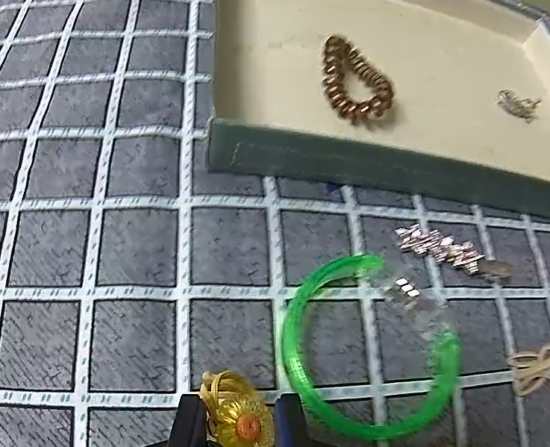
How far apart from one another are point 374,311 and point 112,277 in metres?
0.11

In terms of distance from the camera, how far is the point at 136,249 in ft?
0.60

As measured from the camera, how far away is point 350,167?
210mm

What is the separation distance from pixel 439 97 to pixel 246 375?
0.21 metres

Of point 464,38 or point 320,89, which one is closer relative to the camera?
point 320,89

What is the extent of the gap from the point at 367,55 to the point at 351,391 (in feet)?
0.68

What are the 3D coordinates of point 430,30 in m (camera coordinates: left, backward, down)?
(-0.121, -0.323, -0.152)

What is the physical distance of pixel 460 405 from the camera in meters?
0.18

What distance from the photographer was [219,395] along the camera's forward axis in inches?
4.42

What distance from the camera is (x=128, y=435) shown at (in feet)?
0.47

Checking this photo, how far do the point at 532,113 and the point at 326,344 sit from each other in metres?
0.25

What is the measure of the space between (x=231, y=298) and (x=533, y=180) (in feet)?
0.54

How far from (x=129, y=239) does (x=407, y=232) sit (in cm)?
12.7

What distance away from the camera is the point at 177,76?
0.24 metres

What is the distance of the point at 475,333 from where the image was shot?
0.647 ft

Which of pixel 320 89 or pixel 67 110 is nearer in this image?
pixel 67 110

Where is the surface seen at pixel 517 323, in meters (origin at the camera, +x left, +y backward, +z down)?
(-0.123, -0.206, 0.046)

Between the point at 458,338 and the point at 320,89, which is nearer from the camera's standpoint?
the point at 458,338

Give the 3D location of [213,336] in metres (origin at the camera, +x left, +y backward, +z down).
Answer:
(0.024, -0.171, 0.043)

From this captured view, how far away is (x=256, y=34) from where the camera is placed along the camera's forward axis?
0.27 meters

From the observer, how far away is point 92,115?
0.21 meters

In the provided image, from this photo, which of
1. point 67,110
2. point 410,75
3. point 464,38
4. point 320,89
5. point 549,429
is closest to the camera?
point 549,429

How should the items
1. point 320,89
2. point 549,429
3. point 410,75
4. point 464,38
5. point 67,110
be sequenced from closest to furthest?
point 549,429 < point 67,110 < point 320,89 < point 410,75 < point 464,38
